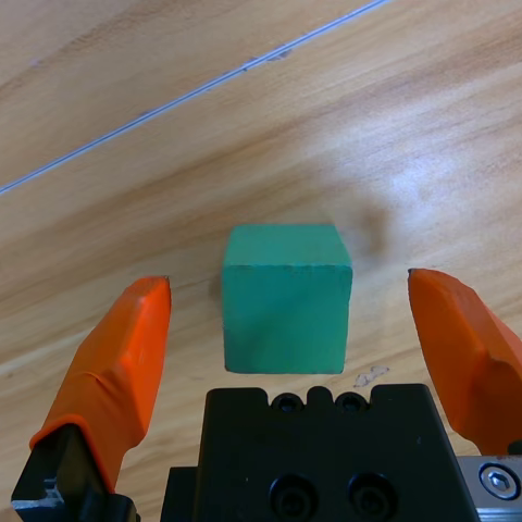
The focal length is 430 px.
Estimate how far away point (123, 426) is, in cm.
10.1
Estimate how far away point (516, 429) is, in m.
0.090
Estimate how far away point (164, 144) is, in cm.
15.5
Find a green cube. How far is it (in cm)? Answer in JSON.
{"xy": [285, 272], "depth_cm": 13.0}
